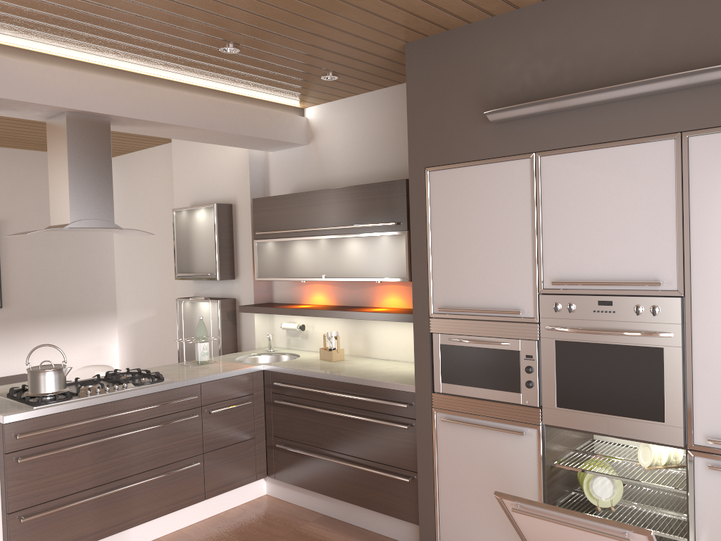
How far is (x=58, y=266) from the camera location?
610 cm

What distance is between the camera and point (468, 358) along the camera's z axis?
306 cm

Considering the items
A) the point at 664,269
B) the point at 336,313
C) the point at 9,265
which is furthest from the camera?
the point at 9,265

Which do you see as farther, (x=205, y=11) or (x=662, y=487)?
(x=205, y=11)

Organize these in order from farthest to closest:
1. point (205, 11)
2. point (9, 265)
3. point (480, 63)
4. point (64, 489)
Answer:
point (9, 265)
point (64, 489)
point (480, 63)
point (205, 11)

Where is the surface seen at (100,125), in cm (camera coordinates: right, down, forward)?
(-145, -81, 348)

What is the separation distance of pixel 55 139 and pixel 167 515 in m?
2.24

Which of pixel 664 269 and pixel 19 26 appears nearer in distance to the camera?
pixel 664 269

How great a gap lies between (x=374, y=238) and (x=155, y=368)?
170 centimetres

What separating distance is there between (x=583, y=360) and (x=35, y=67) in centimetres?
299

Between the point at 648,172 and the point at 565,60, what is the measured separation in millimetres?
614

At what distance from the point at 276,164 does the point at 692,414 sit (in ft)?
11.1

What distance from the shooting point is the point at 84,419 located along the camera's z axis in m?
3.25

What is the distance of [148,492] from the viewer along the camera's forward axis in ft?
11.5

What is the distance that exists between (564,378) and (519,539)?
0.82 meters

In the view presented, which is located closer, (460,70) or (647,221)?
(647,221)

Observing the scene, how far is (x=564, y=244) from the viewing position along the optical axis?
107 inches

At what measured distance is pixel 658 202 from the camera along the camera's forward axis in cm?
247

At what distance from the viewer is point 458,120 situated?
3.04 metres

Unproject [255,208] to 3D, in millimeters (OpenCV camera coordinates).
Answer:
(-762, -451, 4519)

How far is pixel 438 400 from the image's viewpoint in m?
3.19

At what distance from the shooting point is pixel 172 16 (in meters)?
2.78

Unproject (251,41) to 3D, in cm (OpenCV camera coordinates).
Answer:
(-55, -115, 314)
